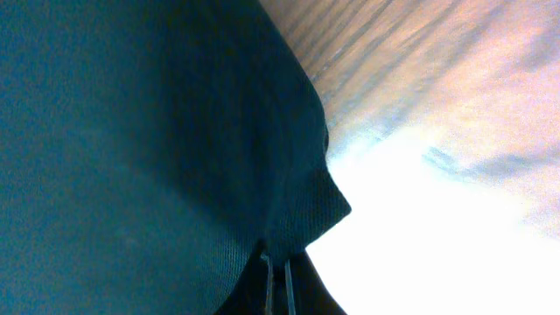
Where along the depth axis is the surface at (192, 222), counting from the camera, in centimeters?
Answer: 13.2 cm, roughly.
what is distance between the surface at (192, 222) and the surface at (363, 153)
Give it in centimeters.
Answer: Around 8.4 cm.
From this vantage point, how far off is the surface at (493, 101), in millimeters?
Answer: Somewhere near 110 mm.
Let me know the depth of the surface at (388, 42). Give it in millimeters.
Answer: Roughly 105 mm from the viewpoint.
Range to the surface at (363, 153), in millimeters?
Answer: Close to 119 mm.
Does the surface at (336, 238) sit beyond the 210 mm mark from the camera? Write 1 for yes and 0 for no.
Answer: 0
